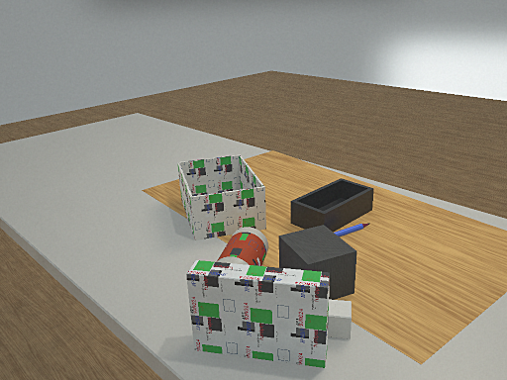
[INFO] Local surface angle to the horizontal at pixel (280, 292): 90°
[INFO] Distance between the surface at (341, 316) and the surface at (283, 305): 8.7 cm
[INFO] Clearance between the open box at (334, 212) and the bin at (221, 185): 4.5 cm
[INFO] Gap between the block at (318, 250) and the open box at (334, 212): 7.7 cm
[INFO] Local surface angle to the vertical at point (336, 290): 0°
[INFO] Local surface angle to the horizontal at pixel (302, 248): 0°
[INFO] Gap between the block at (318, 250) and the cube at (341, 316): 2.8 cm
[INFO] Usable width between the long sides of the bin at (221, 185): 11.3 cm
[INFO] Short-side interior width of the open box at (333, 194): 5.7 cm
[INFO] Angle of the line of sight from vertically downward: 67°
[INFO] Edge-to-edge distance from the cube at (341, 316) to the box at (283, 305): 2.0 cm
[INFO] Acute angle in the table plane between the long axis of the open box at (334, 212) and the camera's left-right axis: 43°
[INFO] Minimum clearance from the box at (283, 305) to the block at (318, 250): 6.9 cm
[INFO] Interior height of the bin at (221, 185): 7.2 cm
